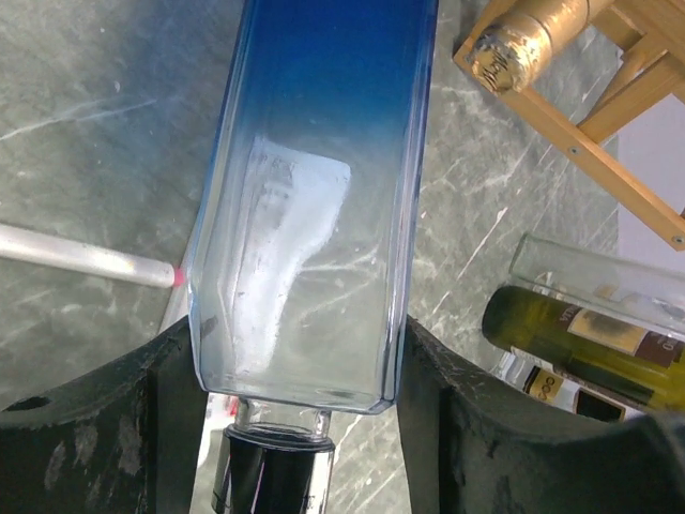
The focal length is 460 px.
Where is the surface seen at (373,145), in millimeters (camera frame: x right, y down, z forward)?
(8, -31, 128)

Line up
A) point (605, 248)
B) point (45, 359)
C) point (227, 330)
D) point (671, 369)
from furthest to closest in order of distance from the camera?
1. point (605, 248)
2. point (671, 369)
3. point (45, 359)
4. point (227, 330)

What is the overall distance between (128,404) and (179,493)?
3.8 cm

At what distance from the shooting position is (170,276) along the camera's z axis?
9.20 inches

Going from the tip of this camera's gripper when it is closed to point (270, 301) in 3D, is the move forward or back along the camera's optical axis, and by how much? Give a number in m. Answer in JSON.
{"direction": "back", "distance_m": 0.031}

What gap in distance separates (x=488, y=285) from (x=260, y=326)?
0.431 metres

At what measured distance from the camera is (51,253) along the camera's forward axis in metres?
0.191

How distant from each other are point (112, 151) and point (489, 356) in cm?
49.1

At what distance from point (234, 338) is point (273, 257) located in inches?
0.90

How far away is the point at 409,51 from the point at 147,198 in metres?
0.145

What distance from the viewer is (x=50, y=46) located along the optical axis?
175mm

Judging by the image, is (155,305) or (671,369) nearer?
(155,305)

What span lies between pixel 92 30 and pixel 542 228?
0.519 meters

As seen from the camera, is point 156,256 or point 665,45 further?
point 665,45

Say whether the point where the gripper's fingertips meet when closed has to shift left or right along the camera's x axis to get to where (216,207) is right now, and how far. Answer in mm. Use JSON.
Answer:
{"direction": "left", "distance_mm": 22}

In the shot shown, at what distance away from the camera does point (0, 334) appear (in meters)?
0.191

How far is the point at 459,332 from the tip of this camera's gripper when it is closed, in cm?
37.7

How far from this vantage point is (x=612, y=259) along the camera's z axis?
0.490m

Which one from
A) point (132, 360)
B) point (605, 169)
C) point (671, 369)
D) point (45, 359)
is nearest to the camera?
point (132, 360)

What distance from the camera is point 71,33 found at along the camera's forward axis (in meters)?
0.179

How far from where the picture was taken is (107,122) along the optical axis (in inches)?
7.76

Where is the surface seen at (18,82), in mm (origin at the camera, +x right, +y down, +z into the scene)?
(-125, -67, 171)

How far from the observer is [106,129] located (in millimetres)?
197

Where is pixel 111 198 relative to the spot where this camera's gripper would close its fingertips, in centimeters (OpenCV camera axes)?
(-9.4, -4.5, 5.9)

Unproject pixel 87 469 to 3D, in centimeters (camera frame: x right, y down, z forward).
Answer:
(-3.5, 2.9, 6.2)

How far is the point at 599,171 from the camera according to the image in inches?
13.72

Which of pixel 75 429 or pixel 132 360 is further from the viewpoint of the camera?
pixel 132 360
